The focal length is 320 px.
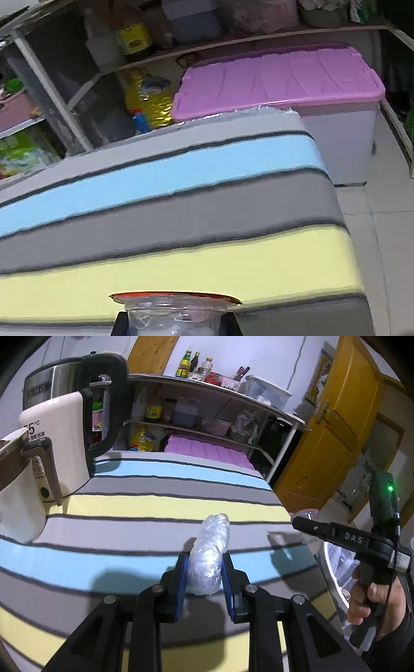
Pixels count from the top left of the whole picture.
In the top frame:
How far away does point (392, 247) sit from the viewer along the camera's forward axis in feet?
2.279

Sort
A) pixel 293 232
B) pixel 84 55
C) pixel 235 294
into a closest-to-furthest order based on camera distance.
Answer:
pixel 235 294 → pixel 293 232 → pixel 84 55

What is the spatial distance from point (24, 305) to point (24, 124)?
884mm

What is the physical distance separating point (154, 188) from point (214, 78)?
72.6 cm

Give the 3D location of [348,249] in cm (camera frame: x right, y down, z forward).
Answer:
(9.0, 4.6, 17.9)

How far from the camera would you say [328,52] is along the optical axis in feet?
2.946

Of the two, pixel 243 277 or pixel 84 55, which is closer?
pixel 243 277

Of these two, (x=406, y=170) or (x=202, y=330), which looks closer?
(x=202, y=330)

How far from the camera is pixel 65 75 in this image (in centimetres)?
94.0

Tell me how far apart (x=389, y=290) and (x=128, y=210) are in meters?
0.656

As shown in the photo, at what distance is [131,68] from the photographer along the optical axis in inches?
45.64

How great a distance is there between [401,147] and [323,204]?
96.4 cm

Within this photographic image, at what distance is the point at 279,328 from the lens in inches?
5.83

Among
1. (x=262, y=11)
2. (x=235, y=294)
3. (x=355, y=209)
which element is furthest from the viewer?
(x=262, y=11)

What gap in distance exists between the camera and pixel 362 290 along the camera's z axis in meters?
0.156

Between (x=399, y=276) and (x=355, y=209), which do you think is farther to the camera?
(x=355, y=209)

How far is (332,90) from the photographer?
71.4cm

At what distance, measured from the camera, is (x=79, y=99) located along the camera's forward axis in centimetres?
99.4

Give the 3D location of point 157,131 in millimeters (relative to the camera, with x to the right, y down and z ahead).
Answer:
(-51, -40, 338)

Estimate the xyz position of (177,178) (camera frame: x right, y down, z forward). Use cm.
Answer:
(-2.4, 0.8, 26.5)

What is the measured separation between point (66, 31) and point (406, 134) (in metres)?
1.191

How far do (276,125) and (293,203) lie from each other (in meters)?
0.100

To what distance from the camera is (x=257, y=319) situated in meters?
0.155
